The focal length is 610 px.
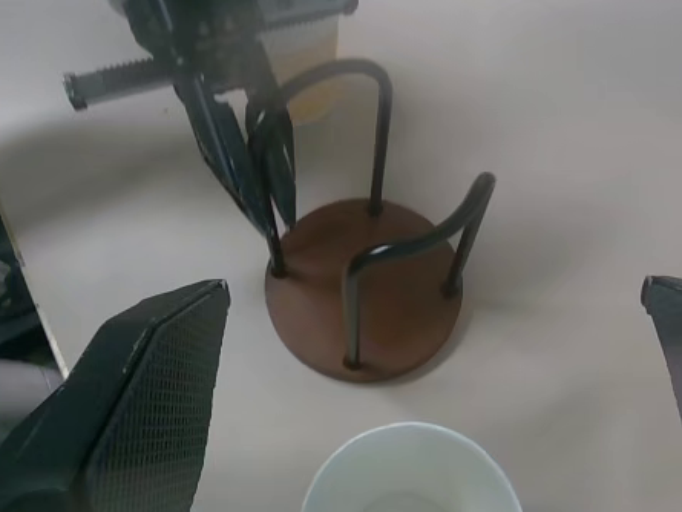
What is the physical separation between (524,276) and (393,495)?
13.3 cm

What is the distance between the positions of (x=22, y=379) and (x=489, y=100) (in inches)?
15.61

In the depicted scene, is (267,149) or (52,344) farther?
(52,344)

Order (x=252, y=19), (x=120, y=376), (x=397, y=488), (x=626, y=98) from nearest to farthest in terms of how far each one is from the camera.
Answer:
1. (x=120, y=376)
2. (x=252, y=19)
3. (x=397, y=488)
4. (x=626, y=98)

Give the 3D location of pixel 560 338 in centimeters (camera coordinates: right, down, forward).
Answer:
(11.3, 4.2, 30.5)

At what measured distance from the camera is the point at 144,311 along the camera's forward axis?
0.083 m

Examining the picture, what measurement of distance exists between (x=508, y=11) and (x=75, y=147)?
1.019ft

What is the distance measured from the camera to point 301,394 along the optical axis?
29.9 cm

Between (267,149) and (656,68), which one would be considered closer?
(267,149)

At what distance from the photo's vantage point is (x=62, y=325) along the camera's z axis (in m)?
0.327

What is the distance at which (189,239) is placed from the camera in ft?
1.131

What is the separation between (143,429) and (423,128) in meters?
0.328

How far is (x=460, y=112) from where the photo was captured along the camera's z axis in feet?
1.241

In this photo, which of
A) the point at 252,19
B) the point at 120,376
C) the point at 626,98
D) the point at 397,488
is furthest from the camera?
the point at 626,98

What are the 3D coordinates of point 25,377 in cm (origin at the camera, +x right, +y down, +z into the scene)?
(-23.9, 9.2, 47.3)

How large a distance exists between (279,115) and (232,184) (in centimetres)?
3.4

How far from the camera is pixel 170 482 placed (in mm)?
76

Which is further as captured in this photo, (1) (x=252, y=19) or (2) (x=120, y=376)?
(1) (x=252, y=19)

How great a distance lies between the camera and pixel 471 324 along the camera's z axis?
1.021 feet

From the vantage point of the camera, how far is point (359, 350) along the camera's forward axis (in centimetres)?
29.8

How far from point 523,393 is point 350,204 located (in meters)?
0.137

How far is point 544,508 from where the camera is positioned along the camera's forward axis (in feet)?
0.876

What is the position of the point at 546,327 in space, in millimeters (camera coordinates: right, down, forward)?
(107, 37, 308)
